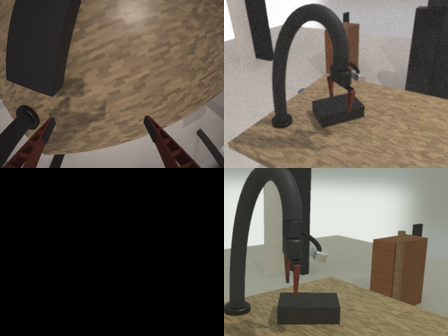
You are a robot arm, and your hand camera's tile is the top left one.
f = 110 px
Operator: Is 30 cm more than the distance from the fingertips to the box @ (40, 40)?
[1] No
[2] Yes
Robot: 2
